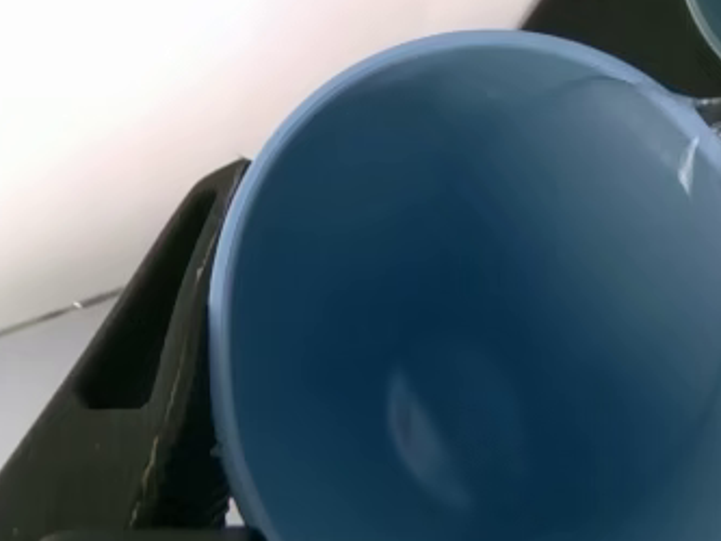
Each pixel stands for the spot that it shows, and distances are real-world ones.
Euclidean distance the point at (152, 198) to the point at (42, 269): 7.2 cm
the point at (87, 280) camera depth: 38.3 cm
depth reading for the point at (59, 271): 36.5 cm
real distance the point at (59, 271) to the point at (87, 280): 2.0 cm
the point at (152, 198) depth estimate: 33.4 cm
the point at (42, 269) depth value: 35.6 cm
